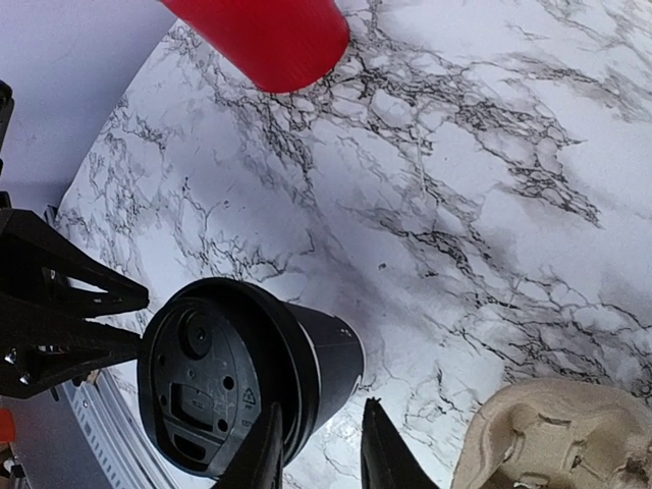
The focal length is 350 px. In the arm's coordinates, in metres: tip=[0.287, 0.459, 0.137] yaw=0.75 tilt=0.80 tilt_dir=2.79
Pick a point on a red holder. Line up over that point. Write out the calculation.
Red holder: pixel (283, 43)
Where the gripper would land: (406, 368)
Gap right in the image ≈ -0.059 m
Gap up in the image ≈ 0.227 m
Image right, in the arm's axes = (cos(yaw), sin(yaw)) = (cos(0.75), sin(0.75)) = (0.732, 0.682)
Image up, in the arm's axes = (-sin(yaw), cos(yaw)) = (-0.682, 0.732)
Move = gap right × image right + gap up × image up = -0.059 × (0.732, 0.682) + 0.227 × (-0.682, 0.732) = (-0.198, 0.126) m
Target = tip + move = (0.287, 0.459) + (-0.198, 0.126) = (0.089, 0.585) m
Length of the move = √((-0.198)² + 0.126²) = 0.235 m
Already lined up (within 0.02 m)? 0.235 ≥ 0.02, so no
